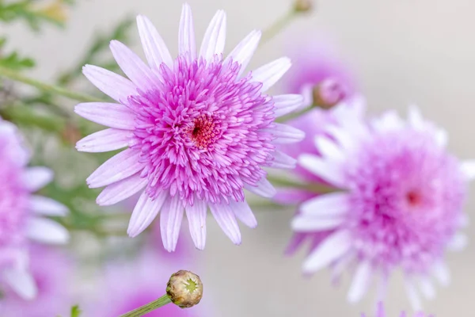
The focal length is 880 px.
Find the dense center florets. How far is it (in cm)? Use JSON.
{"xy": [203, 131], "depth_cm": 19.5}
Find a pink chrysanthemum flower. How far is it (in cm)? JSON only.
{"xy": [385, 202], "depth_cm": 27.1}
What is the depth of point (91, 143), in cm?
18.8
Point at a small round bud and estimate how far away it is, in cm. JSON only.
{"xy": [184, 288], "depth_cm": 17.8}
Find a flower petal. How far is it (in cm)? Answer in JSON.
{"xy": [107, 114], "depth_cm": 19.0}
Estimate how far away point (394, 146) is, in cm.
27.4
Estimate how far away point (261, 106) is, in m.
0.196
